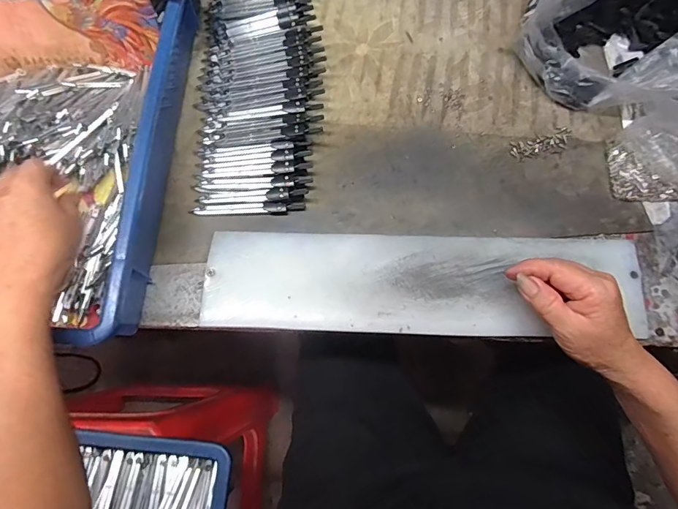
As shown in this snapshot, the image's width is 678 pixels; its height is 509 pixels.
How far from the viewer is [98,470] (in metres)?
0.485

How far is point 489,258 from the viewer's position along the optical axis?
0.400 m

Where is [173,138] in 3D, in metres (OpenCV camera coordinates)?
(-0.178, -0.125, 0.456)

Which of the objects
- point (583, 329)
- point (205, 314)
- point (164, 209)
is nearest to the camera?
point (583, 329)

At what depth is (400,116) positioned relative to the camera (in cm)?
45.9

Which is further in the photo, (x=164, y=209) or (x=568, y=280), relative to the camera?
(x=164, y=209)

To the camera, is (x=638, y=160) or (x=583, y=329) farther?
(x=638, y=160)

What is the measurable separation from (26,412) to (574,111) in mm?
541

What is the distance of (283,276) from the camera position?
1.312 ft

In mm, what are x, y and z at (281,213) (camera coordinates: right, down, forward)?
(-58, -41, 427)

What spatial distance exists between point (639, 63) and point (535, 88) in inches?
3.98

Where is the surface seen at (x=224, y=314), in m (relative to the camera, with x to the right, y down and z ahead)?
(-0.106, 0.055, 0.392)

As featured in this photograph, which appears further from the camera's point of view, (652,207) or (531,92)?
(531,92)

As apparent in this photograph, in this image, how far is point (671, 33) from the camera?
43.4 cm

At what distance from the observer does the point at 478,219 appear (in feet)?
1.384

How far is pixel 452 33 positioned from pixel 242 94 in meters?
0.251

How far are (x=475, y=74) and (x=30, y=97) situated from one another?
460 millimetres

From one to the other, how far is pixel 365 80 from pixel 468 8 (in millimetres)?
155

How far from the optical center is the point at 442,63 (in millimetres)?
476

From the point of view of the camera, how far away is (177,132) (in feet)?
1.508

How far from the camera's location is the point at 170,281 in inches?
16.17

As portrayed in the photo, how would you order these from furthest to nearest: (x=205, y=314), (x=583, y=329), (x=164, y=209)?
(x=164, y=209) > (x=205, y=314) > (x=583, y=329)

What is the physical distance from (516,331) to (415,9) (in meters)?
0.382
